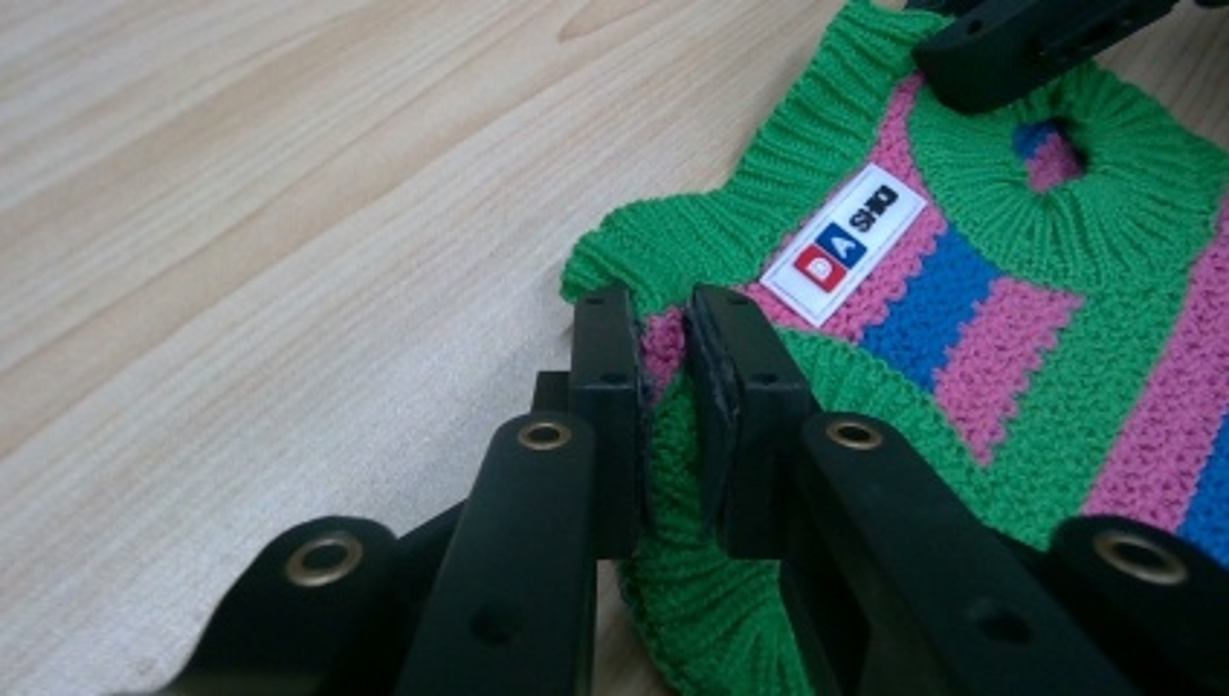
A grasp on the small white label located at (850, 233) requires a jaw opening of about 1.5 cm.
